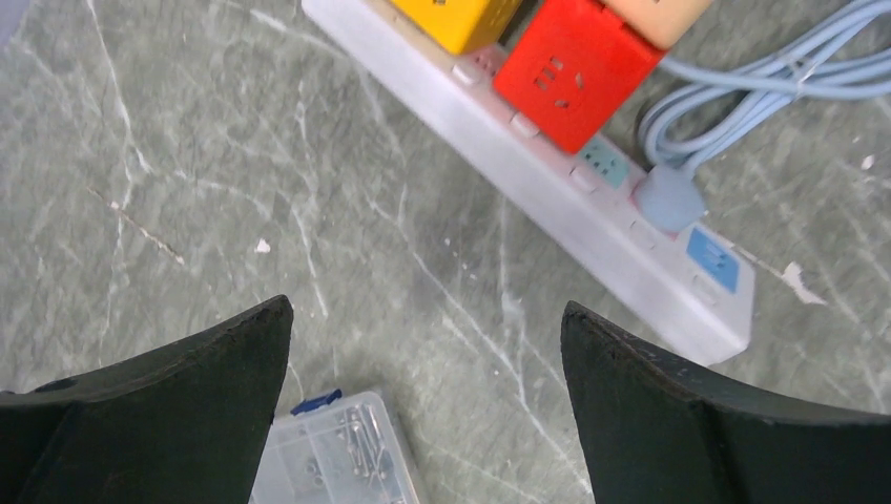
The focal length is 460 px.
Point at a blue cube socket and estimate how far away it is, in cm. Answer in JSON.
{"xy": [706, 252], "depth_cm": 25.2}
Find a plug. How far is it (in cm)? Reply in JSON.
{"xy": [580, 62], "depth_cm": 21.3}
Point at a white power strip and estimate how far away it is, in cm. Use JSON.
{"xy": [682, 280], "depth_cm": 22.3}
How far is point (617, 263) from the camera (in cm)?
22.9
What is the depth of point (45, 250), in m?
0.357
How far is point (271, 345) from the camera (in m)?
0.130
